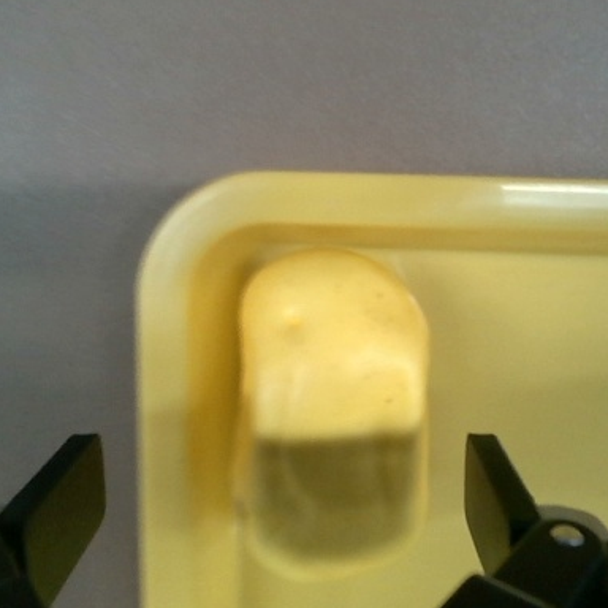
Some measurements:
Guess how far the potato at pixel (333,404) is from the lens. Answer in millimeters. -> 173 mm
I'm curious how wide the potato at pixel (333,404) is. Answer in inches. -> 2.1 in
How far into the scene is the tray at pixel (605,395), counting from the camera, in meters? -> 0.200 m
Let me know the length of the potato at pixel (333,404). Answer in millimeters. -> 94 mm
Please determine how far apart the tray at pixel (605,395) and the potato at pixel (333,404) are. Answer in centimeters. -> 9.3 cm
